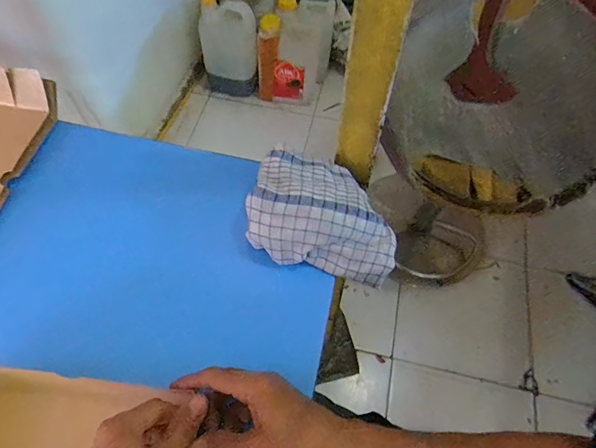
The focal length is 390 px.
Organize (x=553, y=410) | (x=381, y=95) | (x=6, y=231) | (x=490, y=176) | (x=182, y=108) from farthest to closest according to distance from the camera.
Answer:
(x=182, y=108) > (x=553, y=410) > (x=490, y=176) > (x=6, y=231) > (x=381, y=95)

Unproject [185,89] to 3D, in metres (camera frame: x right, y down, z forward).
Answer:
(-0.407, -0.485, 1.429)

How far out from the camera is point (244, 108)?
1.484 m

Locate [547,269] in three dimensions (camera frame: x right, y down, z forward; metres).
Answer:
(0.846, 0.156, 1.351)

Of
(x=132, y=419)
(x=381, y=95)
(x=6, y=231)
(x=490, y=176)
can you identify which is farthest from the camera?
(x=490, y=176)

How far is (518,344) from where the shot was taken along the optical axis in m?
1.216

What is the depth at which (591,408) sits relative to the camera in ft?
3.609

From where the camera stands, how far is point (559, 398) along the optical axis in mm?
1120

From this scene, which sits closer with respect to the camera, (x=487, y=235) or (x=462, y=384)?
(x=462, y=384)

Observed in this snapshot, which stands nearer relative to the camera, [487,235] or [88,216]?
[88,216]

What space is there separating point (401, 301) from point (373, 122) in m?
0.884

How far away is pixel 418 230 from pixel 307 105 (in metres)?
0.593

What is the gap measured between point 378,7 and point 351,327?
0.950 metres

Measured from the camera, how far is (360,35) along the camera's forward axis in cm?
36.1

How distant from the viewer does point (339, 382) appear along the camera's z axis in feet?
3.484

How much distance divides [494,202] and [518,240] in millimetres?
511

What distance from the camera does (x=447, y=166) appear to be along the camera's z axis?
83.5 centimetres

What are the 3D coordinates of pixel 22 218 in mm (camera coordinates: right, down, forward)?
(-427, -8, 594)

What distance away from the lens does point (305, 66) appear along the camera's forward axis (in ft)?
4.432

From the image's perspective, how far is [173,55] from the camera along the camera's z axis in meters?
1.339

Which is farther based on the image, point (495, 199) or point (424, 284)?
point (424, 284)

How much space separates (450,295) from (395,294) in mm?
209
